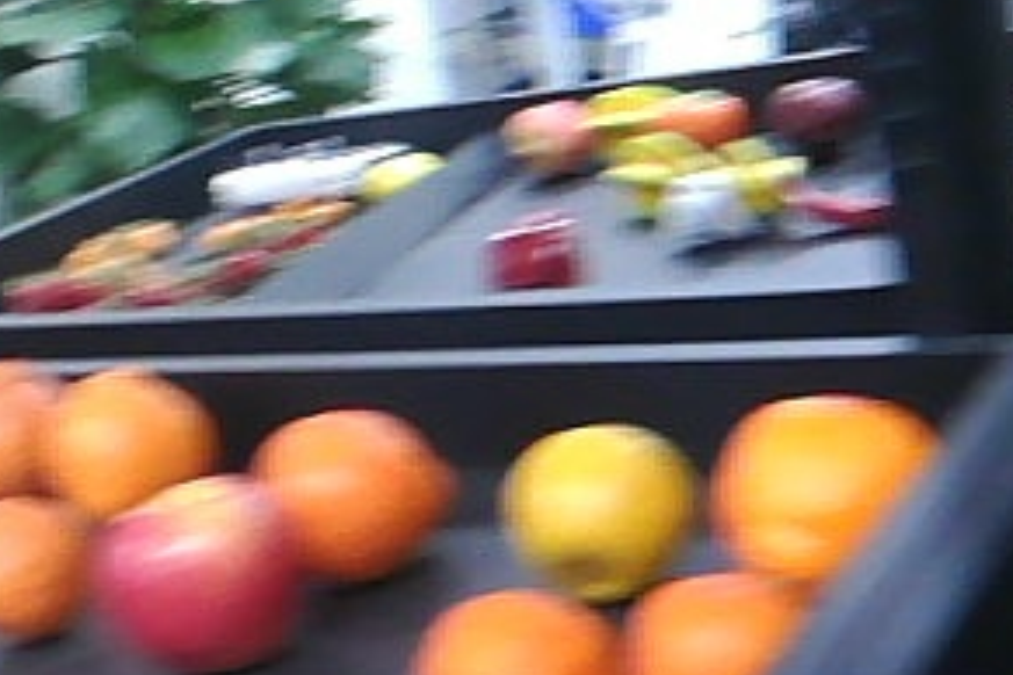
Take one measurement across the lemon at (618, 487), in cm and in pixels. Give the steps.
Real size ≈ 8.7 cm
Edges: (536, 570), (666, 440)
Size in the image = √((666 − 536)² + (570 − 440)²) = 184 px
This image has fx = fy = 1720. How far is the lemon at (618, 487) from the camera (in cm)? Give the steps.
Depth = focal length × real size / size in the image = 1720 × 8.7 / 184 = 81.3 cm
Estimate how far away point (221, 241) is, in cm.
174.0
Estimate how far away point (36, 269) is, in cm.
175.6
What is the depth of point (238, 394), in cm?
110.1
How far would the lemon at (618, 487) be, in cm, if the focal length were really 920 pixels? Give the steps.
Depth = focal length × real size / size in the image = 920 × 8.7 / 184 = 43.5 cm
